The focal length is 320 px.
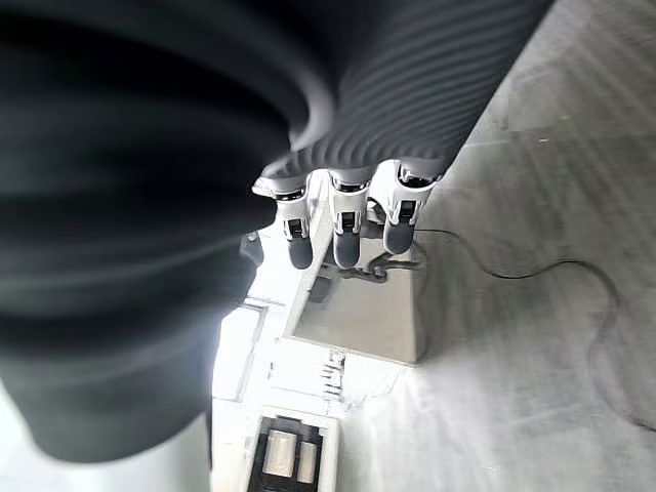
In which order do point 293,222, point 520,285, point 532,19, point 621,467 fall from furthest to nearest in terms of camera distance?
1. point 520,285
2. point 621,467
3. point 293,222
4. point 532,19

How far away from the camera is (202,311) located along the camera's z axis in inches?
2.42

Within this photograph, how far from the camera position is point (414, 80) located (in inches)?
2.87

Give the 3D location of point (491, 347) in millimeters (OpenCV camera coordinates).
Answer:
(610, 293, 1112)

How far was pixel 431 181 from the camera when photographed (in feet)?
0.424

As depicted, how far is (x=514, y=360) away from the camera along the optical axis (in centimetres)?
100.1

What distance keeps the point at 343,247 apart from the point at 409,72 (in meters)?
0.114

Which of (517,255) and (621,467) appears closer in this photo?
(621,467)

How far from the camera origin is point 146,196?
0.168 ft

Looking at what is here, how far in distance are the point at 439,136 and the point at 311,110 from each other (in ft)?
0.142

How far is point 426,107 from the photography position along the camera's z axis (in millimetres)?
81

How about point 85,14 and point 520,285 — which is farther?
point 520,285

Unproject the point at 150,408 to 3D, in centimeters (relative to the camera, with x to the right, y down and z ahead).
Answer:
(-2.9, 2.6, 5.8)

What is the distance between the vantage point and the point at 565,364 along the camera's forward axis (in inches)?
32.92

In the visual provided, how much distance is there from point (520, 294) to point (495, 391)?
1.046 feet

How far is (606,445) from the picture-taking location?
69.0 cm

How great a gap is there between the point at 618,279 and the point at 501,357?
0.411 metres

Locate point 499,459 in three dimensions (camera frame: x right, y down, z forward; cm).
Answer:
(54.9, 58.1, 95.7)

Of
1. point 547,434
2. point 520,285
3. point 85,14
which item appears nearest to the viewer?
point 85,14

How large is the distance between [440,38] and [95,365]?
8.5 centimetres

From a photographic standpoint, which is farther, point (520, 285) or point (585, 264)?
point (520, 285)

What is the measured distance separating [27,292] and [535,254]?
1.238m

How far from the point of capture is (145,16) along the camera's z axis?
3.8cm
